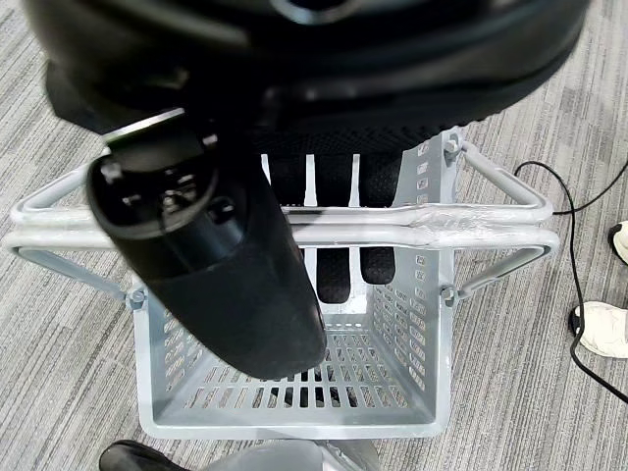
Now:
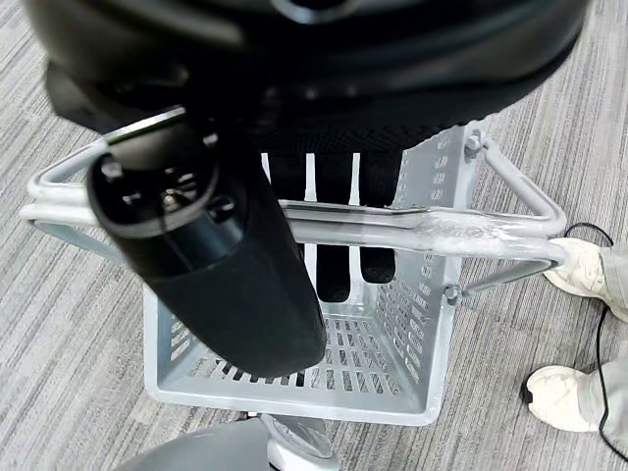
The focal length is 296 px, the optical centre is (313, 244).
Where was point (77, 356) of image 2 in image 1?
out of view
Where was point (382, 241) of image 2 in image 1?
moved
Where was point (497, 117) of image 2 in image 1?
hidden
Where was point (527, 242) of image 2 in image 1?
moved
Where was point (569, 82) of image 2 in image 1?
hidden
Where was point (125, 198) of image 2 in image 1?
on the gripper
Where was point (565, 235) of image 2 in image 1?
hidden
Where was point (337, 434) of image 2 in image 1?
hidden
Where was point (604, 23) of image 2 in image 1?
out of view
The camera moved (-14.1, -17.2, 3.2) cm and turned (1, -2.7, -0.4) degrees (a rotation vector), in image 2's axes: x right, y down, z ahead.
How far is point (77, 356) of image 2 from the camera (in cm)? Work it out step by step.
Same point in image 1: out of view, so can't triangulate
Depth by eye ≈ 58.7 cm
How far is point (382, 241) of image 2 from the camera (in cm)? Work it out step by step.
Same point in image 1: it moved, so can't triangulate
Depth by eye ≈ 10.4 cm
